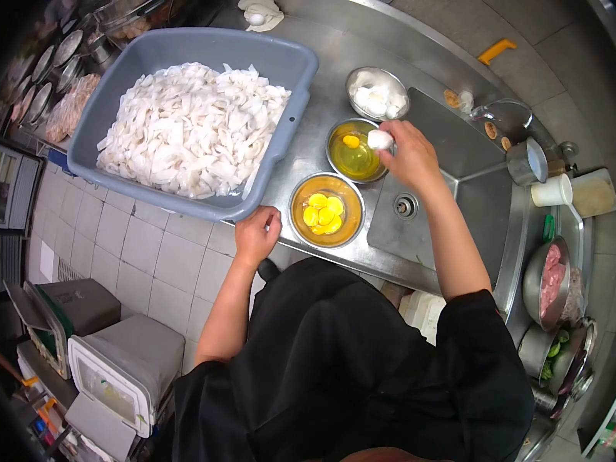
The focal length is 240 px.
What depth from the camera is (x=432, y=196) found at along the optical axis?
308mm

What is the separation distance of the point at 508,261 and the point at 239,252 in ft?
2.823

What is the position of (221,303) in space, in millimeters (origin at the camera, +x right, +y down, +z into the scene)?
(-165, 136, 411)

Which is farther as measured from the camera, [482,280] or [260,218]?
[260,218]

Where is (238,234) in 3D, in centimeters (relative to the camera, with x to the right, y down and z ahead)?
(-13.4, 0.7, 44.5)

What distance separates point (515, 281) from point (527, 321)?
23.2cm

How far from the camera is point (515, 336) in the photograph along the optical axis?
1.963ft

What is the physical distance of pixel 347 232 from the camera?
507 millimetres

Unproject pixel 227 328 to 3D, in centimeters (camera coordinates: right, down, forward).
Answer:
(-14.6, 17.2, 37.9)

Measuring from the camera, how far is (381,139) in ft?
1.236

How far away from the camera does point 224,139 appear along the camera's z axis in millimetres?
423

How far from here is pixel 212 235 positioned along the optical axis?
4.469 feet

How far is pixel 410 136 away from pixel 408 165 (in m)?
0.051

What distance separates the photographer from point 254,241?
431 mm

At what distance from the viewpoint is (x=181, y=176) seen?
417 mm

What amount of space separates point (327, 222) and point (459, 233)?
275 millimetres

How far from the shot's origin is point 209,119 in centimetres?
39.9

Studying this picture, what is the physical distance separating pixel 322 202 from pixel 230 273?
9.67 inches

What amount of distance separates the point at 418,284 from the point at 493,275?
1.213 feet
